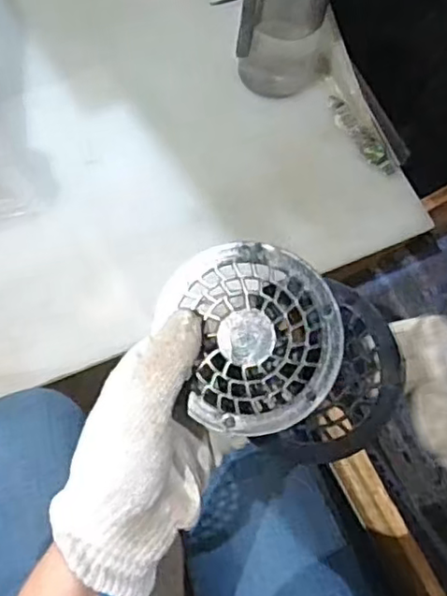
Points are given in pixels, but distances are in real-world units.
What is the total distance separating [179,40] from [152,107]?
0.289ft

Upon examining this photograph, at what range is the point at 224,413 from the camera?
33.4 centimetres

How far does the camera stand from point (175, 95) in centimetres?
61.9

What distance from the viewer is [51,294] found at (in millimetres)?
538

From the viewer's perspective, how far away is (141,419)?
0.304 meters

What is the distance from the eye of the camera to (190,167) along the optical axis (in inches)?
23.22

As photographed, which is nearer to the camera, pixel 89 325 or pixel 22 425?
pixel 22 425

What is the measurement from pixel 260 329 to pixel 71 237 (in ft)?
0.921

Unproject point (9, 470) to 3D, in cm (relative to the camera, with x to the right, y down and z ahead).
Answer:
(-14.9, 11.9, 43.5)

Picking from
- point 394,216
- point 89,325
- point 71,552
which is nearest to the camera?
point 71,552

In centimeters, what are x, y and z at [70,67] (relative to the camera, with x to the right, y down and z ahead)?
(-16.0, -24.1, 63.4)

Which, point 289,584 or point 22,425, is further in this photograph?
point 289,584

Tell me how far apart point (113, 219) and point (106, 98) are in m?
0.143

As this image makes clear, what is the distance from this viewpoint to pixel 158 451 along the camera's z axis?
304mm

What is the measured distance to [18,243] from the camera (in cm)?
55.1

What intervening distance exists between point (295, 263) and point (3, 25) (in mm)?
493

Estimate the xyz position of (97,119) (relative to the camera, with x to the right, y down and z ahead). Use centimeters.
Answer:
(-12.6, -17.9, 61.1)

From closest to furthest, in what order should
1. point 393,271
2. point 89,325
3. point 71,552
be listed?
point 71,552 → point 89,325 → point 393,271

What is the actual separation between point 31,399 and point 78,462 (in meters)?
0.180

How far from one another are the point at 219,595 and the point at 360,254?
1.056 ft

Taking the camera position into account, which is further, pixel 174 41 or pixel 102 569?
pixel 174 41

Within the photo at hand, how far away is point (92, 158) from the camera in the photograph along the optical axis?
592mm

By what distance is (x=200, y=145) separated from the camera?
23.51 inches
